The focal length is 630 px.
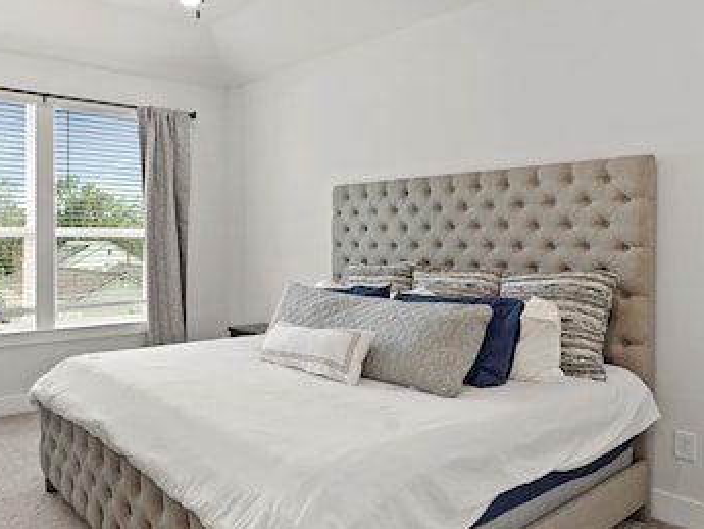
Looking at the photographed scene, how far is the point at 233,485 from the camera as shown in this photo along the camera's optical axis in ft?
5.86

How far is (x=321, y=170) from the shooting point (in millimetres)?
4740

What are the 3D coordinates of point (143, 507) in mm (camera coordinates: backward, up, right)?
(-2158, -857, -735)

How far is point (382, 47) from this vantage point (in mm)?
4276

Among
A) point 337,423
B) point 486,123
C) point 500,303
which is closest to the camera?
point 337,423

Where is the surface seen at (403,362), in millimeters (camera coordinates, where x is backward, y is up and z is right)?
(-2656, -394, 187)

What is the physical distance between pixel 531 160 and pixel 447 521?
223cm

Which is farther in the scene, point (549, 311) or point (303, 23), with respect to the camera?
point (303, 23)

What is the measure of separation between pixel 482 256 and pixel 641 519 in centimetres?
143

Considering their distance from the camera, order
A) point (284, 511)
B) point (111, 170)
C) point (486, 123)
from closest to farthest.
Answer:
point (284, 511)
point (486, 123)
point (111, 170)

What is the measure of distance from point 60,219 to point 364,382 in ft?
9.71

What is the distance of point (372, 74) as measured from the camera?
4343mm

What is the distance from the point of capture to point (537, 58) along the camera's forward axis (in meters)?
3.58

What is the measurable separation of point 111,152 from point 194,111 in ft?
2.79

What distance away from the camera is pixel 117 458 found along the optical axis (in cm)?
235

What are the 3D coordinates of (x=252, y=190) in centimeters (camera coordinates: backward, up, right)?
(-534, 63, -87)

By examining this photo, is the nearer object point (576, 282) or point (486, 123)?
point (576, 282)

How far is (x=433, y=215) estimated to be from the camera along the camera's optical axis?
3.94 meters

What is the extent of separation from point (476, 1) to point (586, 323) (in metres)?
1.92

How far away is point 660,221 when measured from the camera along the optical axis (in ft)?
10.6

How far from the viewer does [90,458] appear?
253 cm

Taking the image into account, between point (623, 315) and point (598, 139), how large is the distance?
2.83 ft

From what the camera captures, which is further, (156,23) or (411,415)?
(156,23)
